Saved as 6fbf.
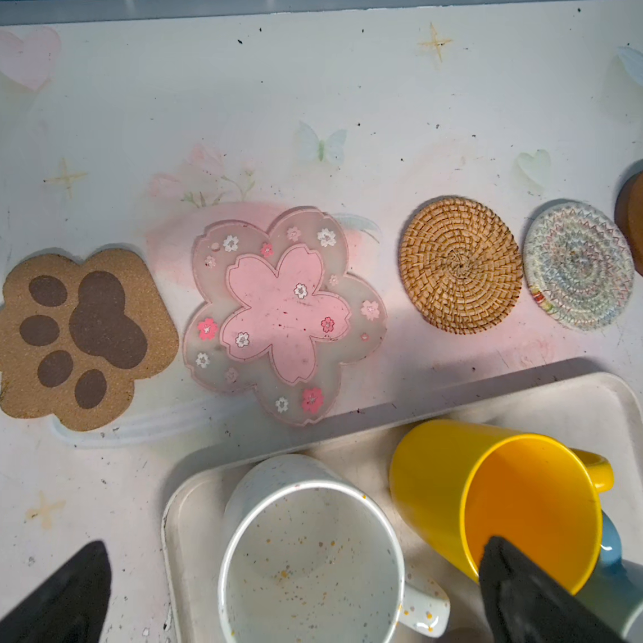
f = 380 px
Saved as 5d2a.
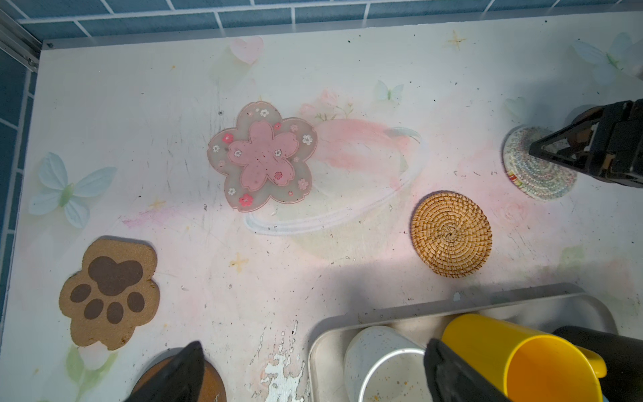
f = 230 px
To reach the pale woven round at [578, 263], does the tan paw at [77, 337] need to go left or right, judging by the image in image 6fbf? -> right
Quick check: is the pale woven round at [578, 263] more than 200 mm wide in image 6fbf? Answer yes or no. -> no
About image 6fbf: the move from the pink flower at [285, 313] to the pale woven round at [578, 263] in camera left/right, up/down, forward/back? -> right by 254 mm, up by 42 mm, forward by 41 mm
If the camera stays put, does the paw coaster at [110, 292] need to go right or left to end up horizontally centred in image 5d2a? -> right
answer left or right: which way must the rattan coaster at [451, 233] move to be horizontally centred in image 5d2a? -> left
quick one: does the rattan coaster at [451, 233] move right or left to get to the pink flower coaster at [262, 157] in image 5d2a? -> left
